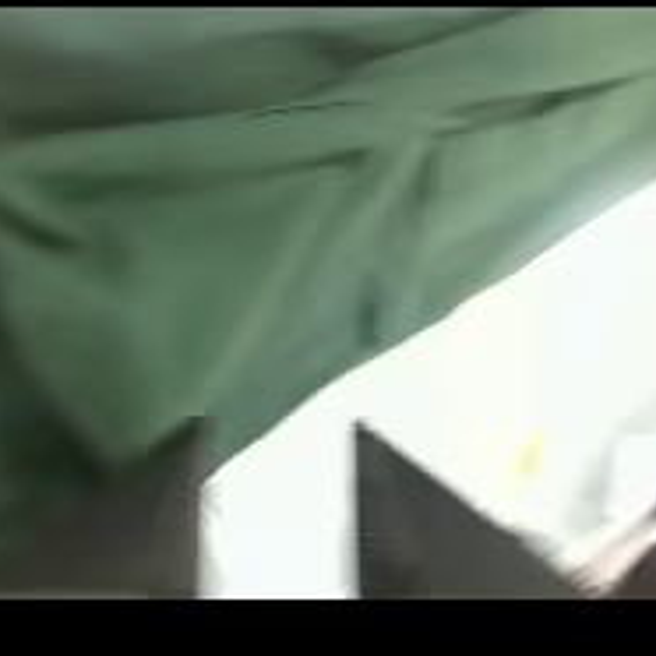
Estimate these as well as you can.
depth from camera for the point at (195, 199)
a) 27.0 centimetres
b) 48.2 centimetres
a
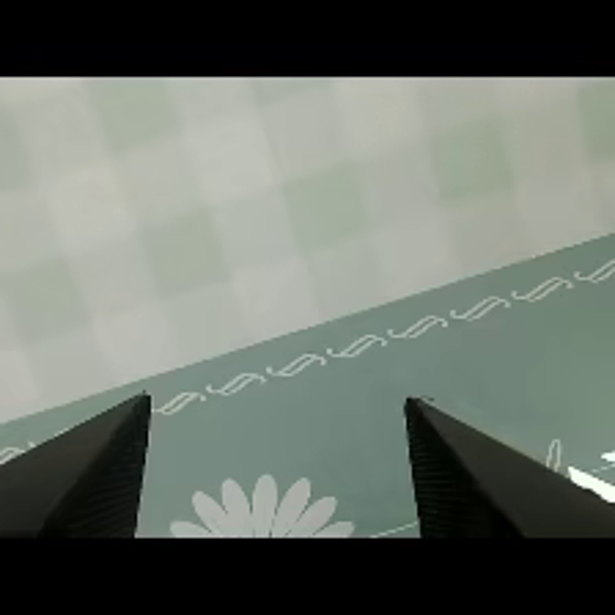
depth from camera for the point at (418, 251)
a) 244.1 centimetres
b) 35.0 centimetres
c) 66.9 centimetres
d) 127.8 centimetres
b
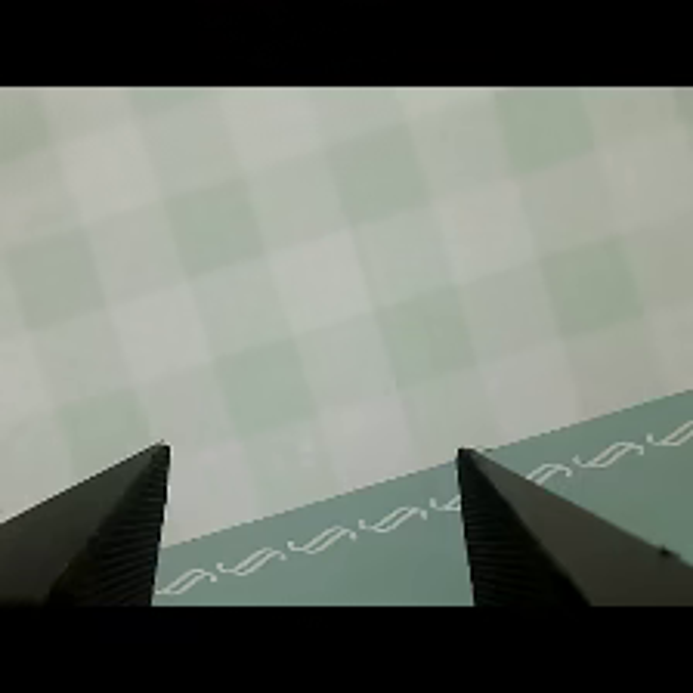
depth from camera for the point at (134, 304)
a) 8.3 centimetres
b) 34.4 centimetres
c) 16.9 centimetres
b
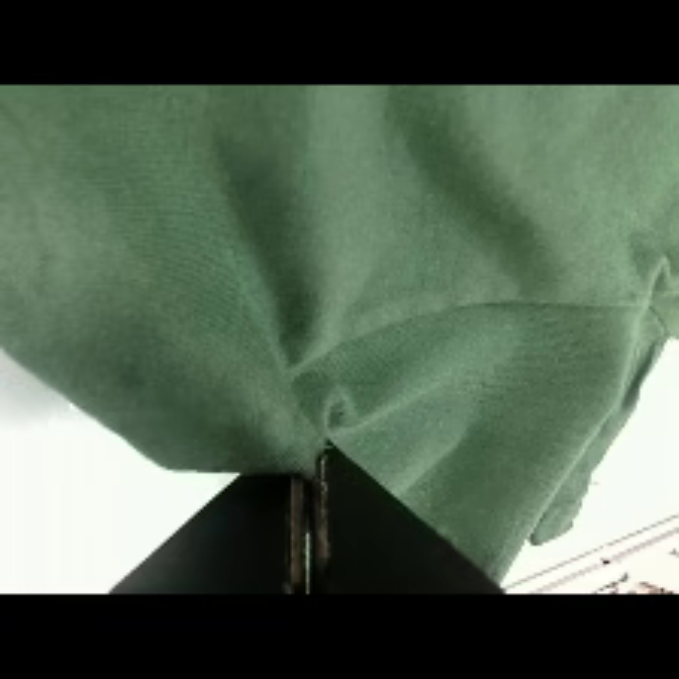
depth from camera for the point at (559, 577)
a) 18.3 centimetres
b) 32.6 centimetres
b
